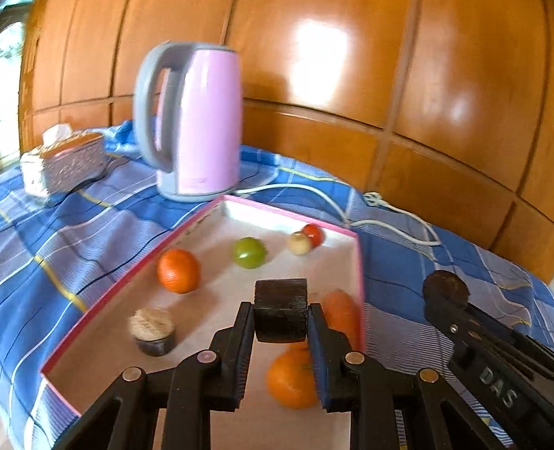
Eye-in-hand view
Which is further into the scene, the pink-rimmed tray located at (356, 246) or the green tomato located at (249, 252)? The pink-rimmed tray.
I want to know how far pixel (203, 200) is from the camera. 36.1 cm.
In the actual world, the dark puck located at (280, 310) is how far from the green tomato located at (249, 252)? 12.8 cm.
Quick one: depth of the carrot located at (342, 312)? 18.0 cm.
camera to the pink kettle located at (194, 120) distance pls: 30.5 cm.
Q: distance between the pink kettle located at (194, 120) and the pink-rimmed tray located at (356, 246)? 26.4 cm.
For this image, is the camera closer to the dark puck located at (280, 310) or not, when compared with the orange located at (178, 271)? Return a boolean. True
